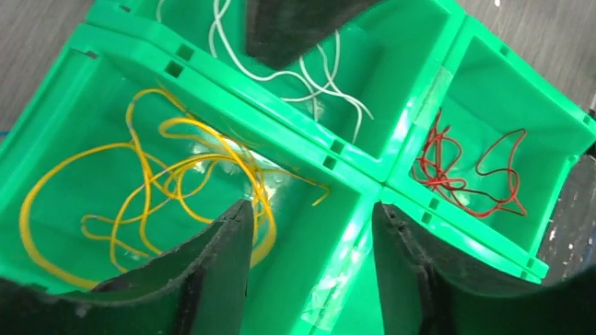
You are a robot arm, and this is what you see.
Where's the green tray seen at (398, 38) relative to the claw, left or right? right
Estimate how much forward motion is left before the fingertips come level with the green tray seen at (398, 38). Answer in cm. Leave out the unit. 16.6
